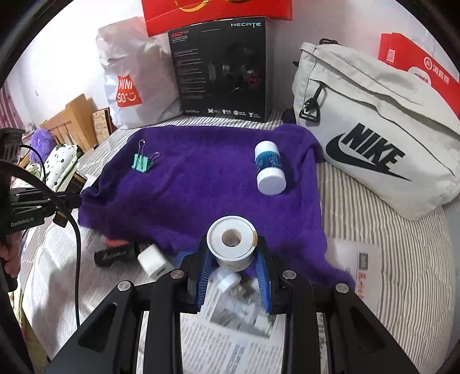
### If the white charger plug at <152, 260> is dragged toward the newspaper at <236, 339>, which side of the white charger plug at <152, 260> leads, right or left?
Right

### For an observer opposite the camera and looking at it, does the small white-capped bottle at <269, 167> appear to the left of the grey pouch at <374, 144>?
No

### Sweeping your gaze up the frame from its lower edge, which would you notice first, the grey pouch at <374, 144> or the white charger plug at <152, 260>?
The white charger plug

### Imagine looking back at the camera from the far side of the scene. Would the white charger plug at <152, 260> be on your right or left compared to the small white-capped bottle at <269, 167>?
Right

### Which wording, closer to or farther from, turns 'the white spool at <231, 240> is ___ the lens than the white charger plug at <152, 260>' into an incorrect statement?
Farther from

